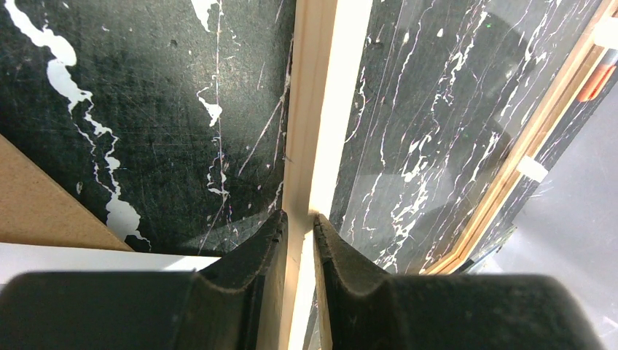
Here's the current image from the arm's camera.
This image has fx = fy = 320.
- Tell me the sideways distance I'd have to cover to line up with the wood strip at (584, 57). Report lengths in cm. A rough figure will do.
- 29 cm right.
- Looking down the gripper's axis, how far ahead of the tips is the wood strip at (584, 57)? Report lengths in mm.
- 216 mm.
